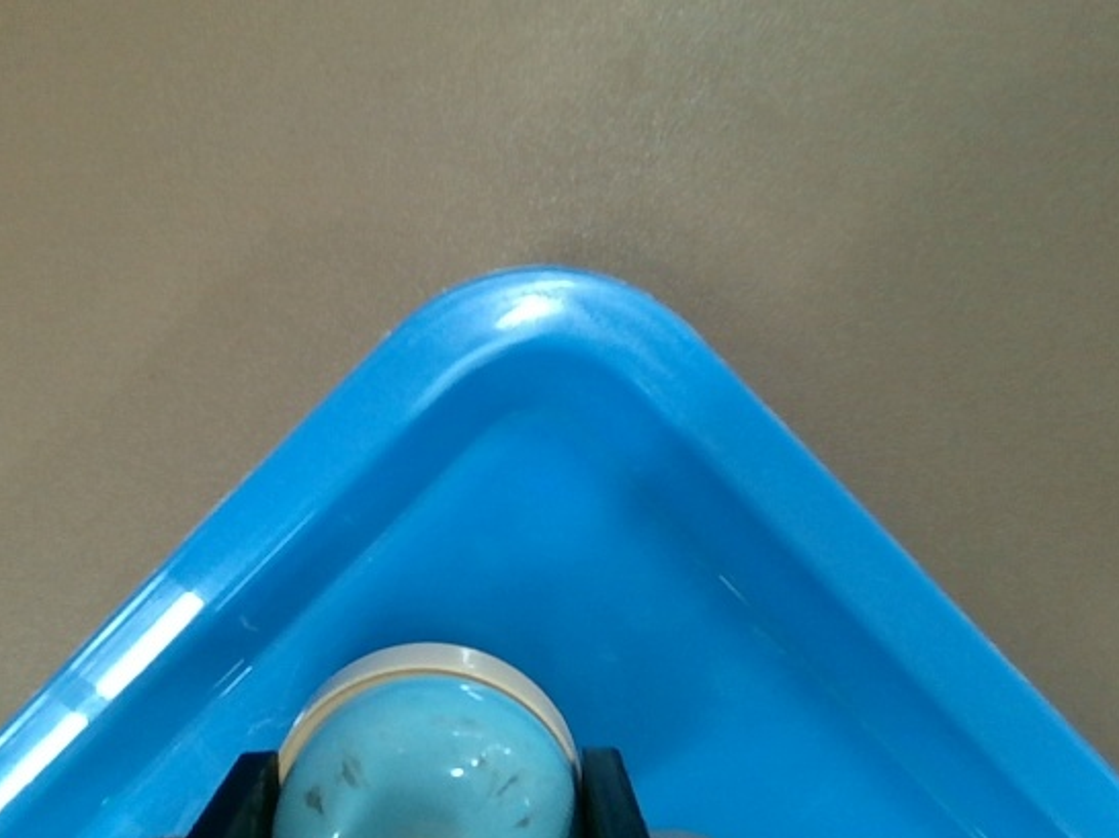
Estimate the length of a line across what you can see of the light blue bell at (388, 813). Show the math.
Physical size ≈ 5.2 cm
Edges: (275, 813), (576, 813)
Size in the image = 576 − 275 = 301 px
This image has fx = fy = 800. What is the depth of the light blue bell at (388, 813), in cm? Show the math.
Distance = focal length × physical size ÷ size in the image = 800 × 5.2 ÷ 301 = 13.8 cm
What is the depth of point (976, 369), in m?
0.170
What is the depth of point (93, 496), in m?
0.176
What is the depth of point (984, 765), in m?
0.148
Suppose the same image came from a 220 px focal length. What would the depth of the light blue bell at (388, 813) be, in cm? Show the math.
Distance = focal length × physical size ÷ size in the image = 220 × 5.2 ÷ 301 = 3.8 cm
